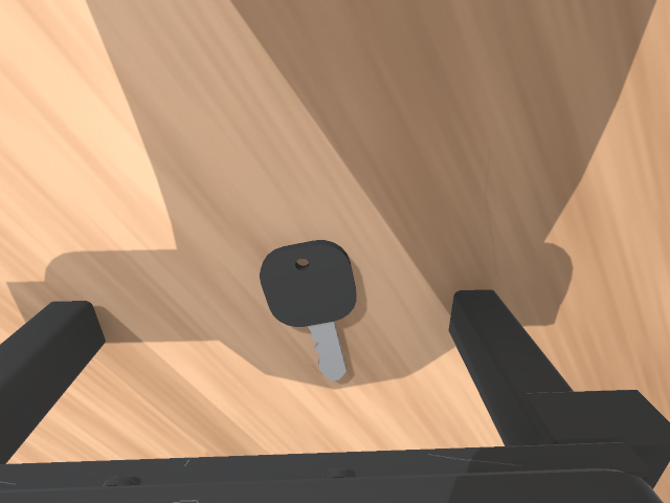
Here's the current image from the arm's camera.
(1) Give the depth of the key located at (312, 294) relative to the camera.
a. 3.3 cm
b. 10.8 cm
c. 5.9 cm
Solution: b
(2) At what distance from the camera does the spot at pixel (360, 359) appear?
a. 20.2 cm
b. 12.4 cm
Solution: b
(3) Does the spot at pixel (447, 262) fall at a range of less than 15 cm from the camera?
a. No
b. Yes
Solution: b
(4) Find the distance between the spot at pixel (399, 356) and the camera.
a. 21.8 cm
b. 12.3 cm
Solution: b
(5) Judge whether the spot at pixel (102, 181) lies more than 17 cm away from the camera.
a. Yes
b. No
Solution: b
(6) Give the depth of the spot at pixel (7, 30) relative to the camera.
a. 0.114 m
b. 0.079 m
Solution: b
